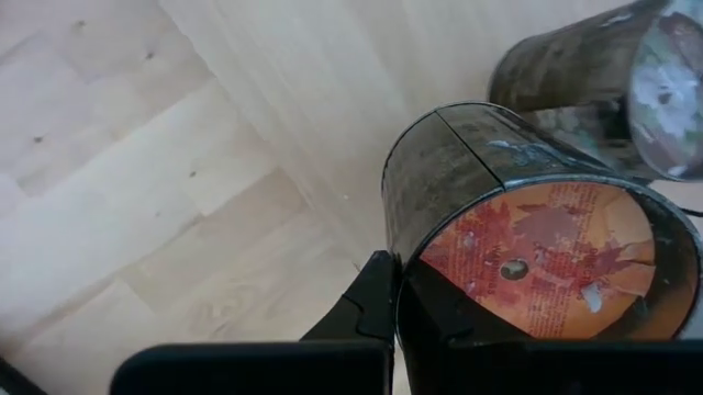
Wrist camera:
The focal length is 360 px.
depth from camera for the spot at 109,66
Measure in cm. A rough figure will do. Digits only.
28
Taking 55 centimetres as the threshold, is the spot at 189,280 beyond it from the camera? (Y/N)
N
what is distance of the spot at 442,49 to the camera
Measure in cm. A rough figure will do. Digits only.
20
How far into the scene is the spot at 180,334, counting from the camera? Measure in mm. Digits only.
339
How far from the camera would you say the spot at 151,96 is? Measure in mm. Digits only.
295
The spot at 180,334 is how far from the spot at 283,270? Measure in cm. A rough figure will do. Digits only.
11
